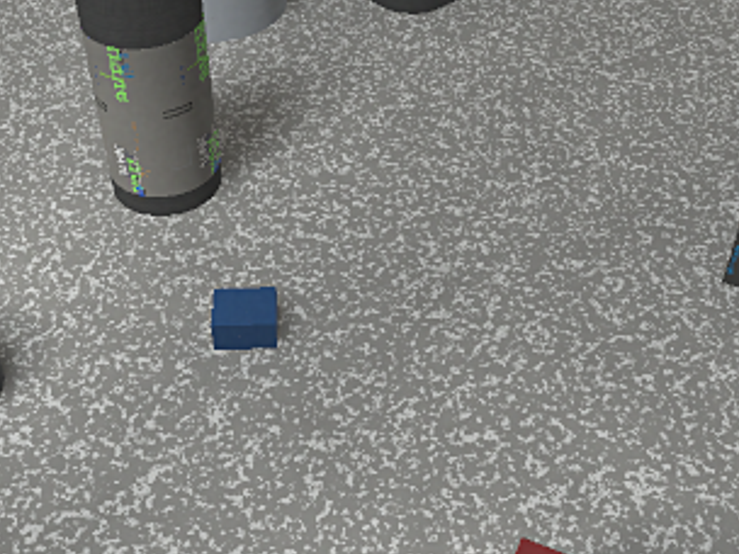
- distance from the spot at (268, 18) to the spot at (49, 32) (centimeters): 16
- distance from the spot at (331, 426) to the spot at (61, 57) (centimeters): 38
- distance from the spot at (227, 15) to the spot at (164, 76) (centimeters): 20
